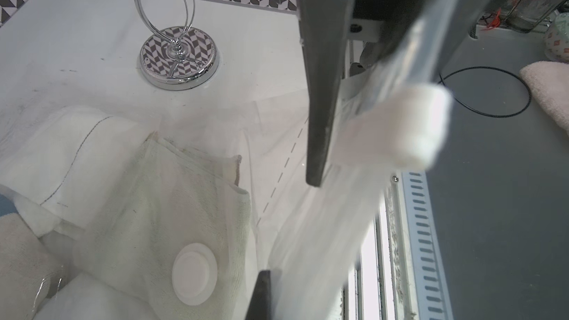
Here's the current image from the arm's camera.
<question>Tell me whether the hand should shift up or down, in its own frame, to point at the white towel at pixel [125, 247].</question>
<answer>Down.</answer>
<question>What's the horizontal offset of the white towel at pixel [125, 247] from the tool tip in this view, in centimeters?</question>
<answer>Left by 15.6 centimeters.</answer>
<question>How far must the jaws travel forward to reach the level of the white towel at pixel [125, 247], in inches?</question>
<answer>Around 5.2 inches.</answer>
